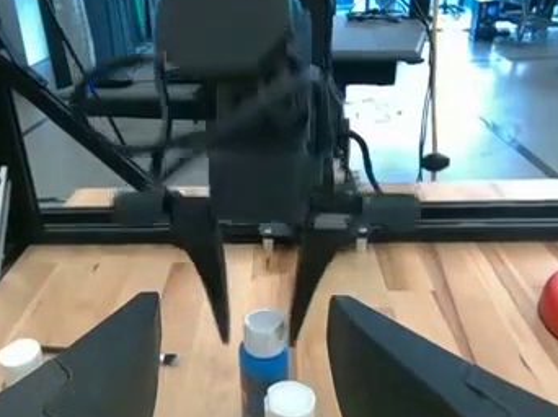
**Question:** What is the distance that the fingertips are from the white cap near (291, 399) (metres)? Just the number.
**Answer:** 0.186

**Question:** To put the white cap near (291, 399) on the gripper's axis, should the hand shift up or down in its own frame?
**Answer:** down

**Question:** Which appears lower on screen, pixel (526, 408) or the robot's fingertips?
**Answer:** pixel (526, 408)

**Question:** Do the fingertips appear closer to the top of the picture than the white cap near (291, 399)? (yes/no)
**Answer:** yes

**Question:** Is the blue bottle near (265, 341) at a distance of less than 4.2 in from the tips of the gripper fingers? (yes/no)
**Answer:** no

